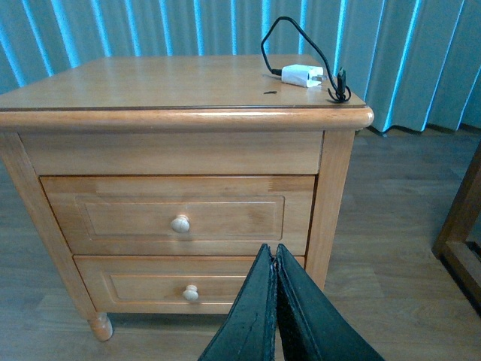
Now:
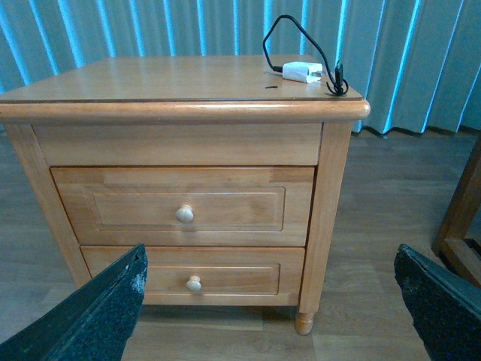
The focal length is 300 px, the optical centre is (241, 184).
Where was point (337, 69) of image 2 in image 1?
[339, 76]
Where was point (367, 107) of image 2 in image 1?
[370, 115]
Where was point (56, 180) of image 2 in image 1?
[46, 190]
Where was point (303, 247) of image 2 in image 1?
[302, 255]
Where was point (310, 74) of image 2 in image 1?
[310, 78]
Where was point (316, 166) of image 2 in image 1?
[316, 175]
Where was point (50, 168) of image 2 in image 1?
[39, 177]
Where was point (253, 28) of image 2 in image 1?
[251, 24]
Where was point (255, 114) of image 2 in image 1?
[253, 122]
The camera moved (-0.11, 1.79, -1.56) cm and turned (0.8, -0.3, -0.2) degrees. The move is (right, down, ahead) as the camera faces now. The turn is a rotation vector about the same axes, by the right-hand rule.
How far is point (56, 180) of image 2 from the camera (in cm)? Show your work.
In image 1: (46, 190)
Lens distortion: small
With the camera's turn undone = (46, 190) rotated by (-0.8, 0.3, 0.2) degrees = (48, 193)
Shift in y = 193 - 180 = 13 px
Pixels from centre = 193 - 184 = 9 px
Depth = (focal length · move down - pixels from centre · move ahead) / shift = (300 · 1.79 - 9 · (-1.56)) / 13 = (537 - (-14.04)) / 13 = 551.04 / 13 = 42.4 cm
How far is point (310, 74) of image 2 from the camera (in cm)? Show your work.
In image 1: (310, 78)
Lens distortion: small
With the camera's turn undone = (310, 78) rotated by (-0.8, 0.3, 0.2) degrees = (312, 83)
Shift in y = 83 - 74 = 9 px, too small to triangulate
Estimated depth ≈ 42.6 cm
